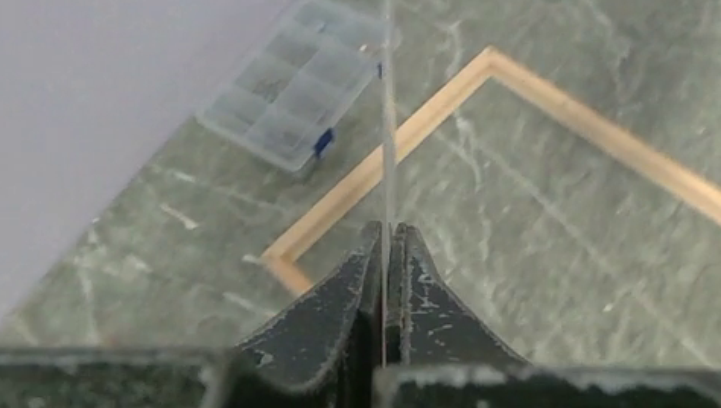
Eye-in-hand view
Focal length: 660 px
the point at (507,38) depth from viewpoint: 73.7 centimeters
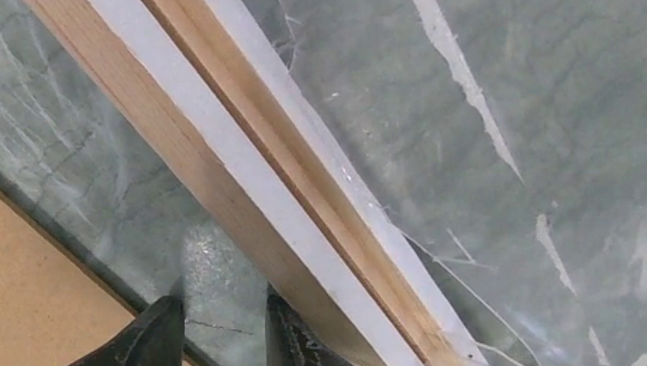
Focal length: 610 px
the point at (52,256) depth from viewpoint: 13.4 centimeters
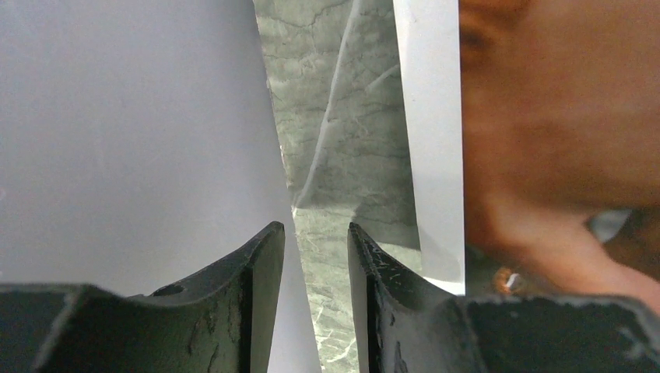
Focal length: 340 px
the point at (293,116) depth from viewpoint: 13.4 centimeters
